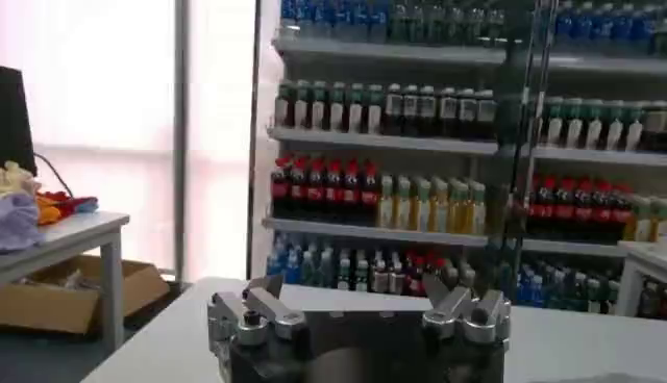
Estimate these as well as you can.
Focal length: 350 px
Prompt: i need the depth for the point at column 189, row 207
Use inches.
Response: around 81.3 inches

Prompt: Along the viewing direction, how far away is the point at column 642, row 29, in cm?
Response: around 128.6 centimeters

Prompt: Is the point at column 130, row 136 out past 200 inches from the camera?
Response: no

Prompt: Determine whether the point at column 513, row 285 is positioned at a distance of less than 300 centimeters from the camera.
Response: yes

